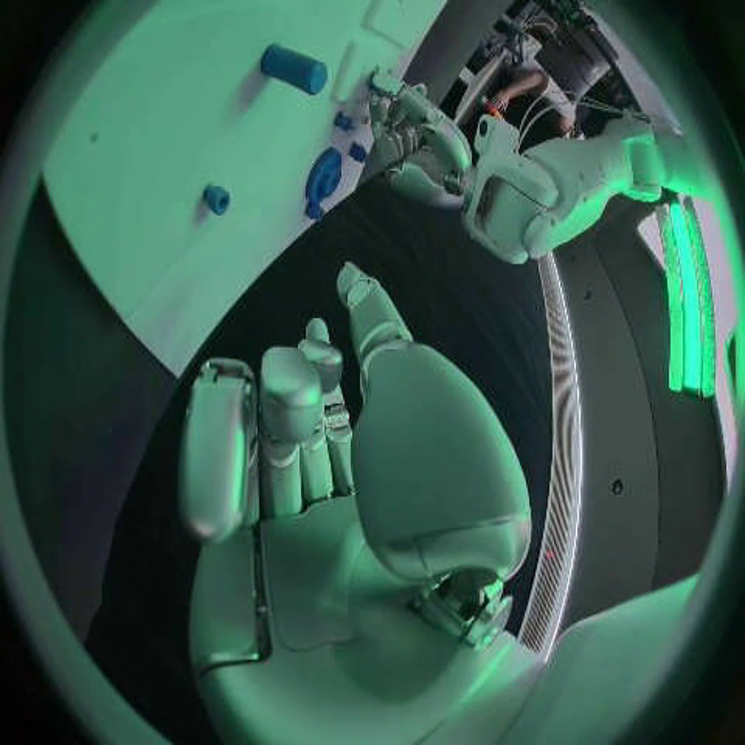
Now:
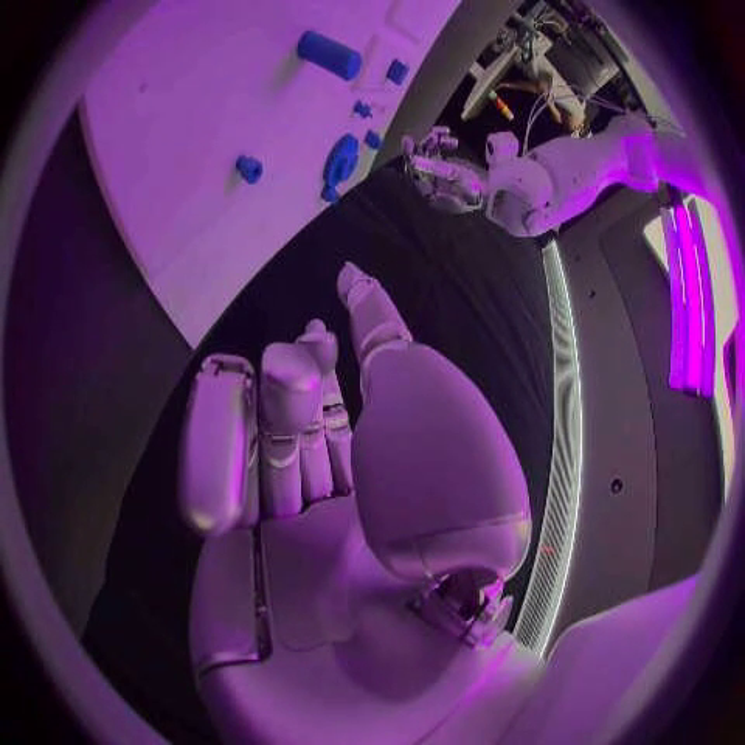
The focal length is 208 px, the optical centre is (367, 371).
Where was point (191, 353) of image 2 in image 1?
[176, 381]
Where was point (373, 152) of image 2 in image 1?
[359, 165]
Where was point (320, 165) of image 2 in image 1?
[301, 182]
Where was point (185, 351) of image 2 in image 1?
[170, 380]
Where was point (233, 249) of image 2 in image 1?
[210, 277]
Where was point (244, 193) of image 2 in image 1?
[213, 224]
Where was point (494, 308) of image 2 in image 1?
[488, 314]
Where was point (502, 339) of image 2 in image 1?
[497, 345]
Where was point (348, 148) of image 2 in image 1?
[331, 162]
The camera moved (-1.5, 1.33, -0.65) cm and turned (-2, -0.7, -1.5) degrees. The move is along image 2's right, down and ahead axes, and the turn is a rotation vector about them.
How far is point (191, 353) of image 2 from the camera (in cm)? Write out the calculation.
Match in image 1: (176, 381)
Lens distortion: too large to triangulate
Depth ≈ 17.7 cm
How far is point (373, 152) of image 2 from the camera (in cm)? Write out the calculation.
Match in image 1: (359, 165)
Lens distortion: small
With the camera's turn undone = (359, 165) rotated by (2, 0.7, 1.5) degrees = (367, 150)
Parallax in x = 367 − 373 = -6 px, too small to triangulate
Depth ≈ 29.6 cm
